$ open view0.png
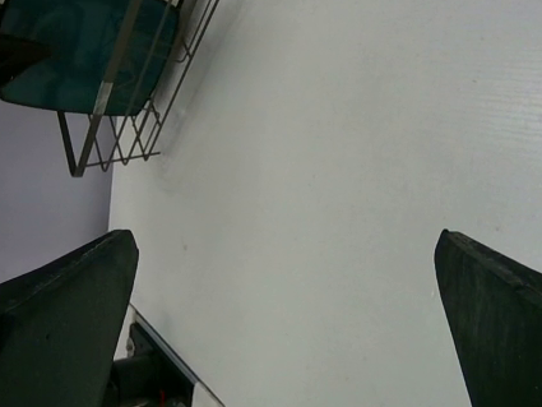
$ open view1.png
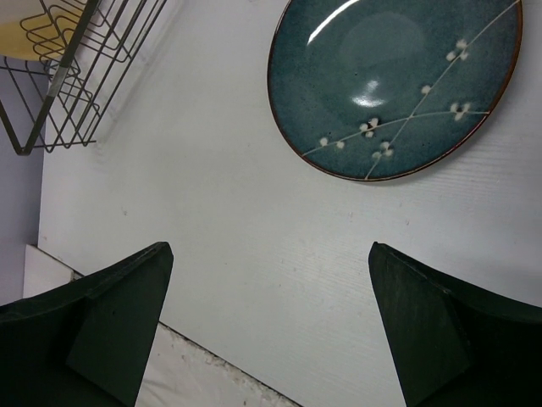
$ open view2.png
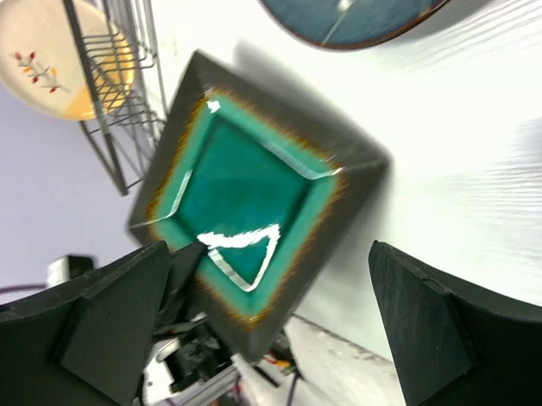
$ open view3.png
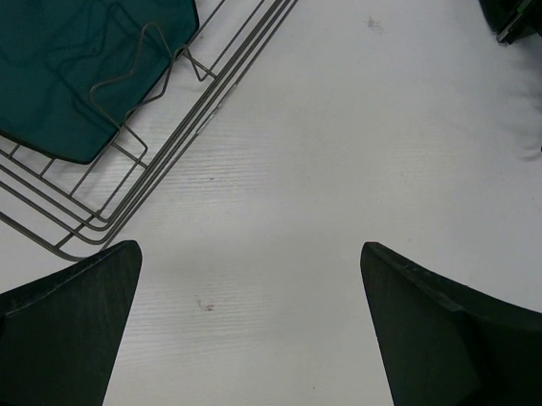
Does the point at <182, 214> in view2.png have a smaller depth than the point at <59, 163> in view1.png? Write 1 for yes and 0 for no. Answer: 1
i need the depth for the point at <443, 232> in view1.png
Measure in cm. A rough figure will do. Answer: About 28cm.
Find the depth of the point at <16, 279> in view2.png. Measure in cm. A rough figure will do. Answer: About 63cm.
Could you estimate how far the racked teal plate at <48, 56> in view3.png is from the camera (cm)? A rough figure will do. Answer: About 23cm.
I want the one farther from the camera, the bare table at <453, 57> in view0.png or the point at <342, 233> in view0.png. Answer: The point at <342, 233> in view0.png.
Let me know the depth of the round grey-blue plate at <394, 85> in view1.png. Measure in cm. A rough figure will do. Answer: About 29cm.
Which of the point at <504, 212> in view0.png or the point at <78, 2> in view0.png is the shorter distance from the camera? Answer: The point at <504, 212> in view0.png.
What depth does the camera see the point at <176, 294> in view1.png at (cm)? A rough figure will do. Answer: About 46cm.
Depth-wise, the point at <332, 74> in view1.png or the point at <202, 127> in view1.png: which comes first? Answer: The point at <332, 74> in view1.png.
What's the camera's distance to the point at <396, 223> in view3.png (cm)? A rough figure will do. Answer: About 42cm.
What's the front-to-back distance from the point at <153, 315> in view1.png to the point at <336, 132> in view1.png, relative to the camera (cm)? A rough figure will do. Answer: About 19cm.
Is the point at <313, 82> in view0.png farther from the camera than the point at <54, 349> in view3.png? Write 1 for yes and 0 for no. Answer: 1
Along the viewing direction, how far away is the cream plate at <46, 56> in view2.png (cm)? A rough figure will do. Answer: About 53cm.
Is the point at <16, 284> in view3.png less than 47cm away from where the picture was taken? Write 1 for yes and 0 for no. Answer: 1
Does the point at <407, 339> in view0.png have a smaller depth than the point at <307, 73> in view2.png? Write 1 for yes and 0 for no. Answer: 0
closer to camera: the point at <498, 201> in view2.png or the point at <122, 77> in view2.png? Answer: The point at <498, 201> in view2.png.
